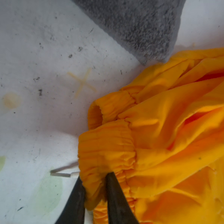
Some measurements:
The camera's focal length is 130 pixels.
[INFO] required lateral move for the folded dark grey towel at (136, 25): right
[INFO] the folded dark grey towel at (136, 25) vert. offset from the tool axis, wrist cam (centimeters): 9.8 up
